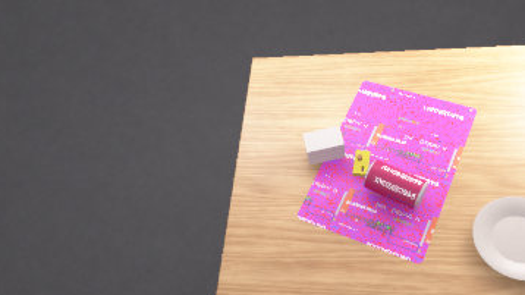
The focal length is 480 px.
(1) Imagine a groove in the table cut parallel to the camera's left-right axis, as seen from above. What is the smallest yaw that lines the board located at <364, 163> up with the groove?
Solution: ~77°.
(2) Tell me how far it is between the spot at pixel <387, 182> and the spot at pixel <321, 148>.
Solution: ~166 mm.
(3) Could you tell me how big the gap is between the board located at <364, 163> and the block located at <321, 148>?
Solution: ~23 mm.
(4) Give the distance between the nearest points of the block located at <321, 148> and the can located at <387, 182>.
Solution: ~77 mm.
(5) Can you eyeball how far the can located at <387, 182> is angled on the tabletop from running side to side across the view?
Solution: ~34°.
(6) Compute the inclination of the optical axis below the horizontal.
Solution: ~55°.
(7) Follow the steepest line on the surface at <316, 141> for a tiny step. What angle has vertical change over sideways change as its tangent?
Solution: ~1°.
